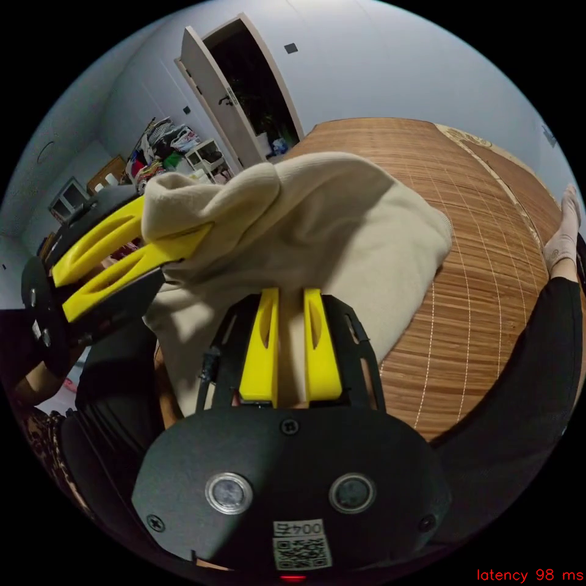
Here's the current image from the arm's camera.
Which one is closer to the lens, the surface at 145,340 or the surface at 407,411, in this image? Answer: The surface at 407,411.
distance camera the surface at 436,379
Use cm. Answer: Approx. 13.0 cm.
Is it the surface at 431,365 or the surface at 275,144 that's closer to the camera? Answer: The surface at 431,365.
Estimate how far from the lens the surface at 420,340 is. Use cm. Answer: Approx. 15.3 cm.
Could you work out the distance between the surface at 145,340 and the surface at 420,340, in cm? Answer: Approx. 45.4 cm.
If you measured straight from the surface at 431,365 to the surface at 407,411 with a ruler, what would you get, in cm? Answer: Approx. 5.4 cm.
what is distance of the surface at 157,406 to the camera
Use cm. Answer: Approx. 21.0 cm.
